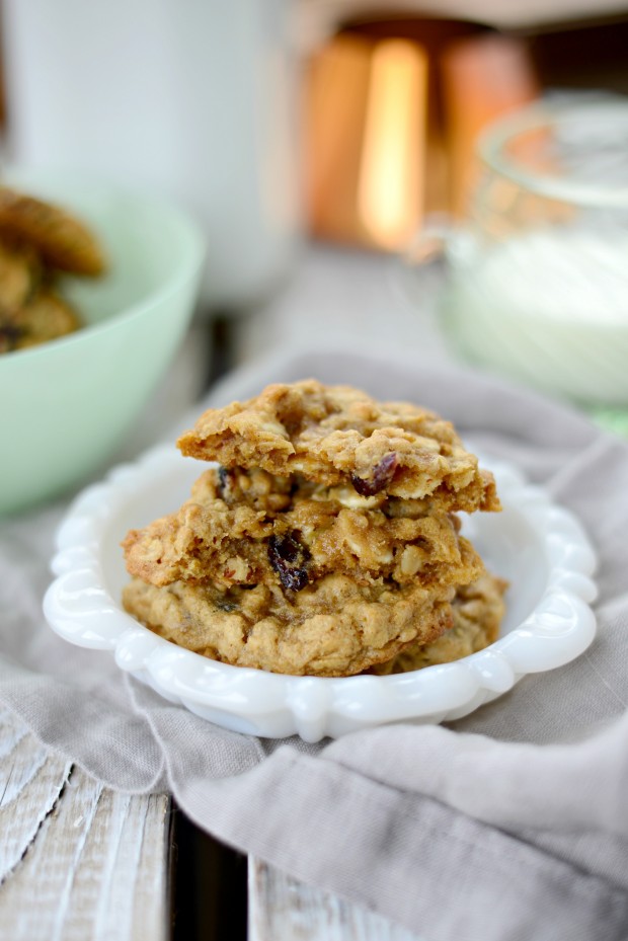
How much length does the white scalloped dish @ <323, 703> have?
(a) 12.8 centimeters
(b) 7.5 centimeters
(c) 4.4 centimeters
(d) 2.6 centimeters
(a) 12.8 centimeters
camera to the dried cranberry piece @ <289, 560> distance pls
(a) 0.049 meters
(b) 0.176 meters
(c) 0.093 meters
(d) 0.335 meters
(d) 0.335 meters
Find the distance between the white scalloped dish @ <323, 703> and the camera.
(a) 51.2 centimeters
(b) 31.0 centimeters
(b) 31.0 centimeters
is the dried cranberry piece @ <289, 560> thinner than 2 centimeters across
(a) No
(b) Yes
(b) Yes
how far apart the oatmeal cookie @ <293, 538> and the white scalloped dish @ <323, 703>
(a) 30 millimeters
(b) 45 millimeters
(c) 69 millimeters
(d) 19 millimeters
(b) 45 millimeters
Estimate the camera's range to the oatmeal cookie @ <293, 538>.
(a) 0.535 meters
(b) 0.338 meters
(b) 0.338 meters
